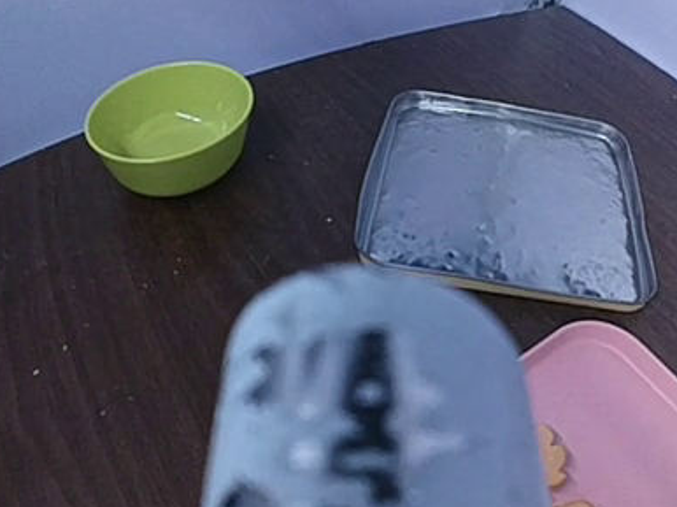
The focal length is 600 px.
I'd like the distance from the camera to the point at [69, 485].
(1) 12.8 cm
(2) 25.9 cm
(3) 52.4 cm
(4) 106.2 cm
2
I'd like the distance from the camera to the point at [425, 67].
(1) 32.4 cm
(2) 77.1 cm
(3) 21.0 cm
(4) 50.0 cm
4
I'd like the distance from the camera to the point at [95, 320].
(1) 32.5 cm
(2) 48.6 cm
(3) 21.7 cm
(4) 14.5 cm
1
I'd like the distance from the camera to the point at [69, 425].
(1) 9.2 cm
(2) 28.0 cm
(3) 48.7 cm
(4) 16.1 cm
2
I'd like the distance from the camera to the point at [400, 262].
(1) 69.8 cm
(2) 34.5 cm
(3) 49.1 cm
2
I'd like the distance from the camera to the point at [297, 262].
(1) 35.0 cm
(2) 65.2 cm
1
